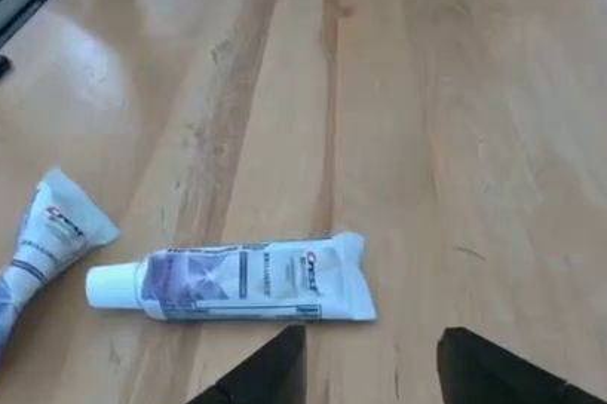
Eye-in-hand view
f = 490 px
forward reach from the gripper tips to the carried tube seen at (66, 226) (m) = 0.080
L/R of the carried tube seen at (66, 226) w.r.t. gripper = left
the carried tube seen at (66, 226) offset above or below gripper aim (wrist camera) (m; count up as positive) = 0.005
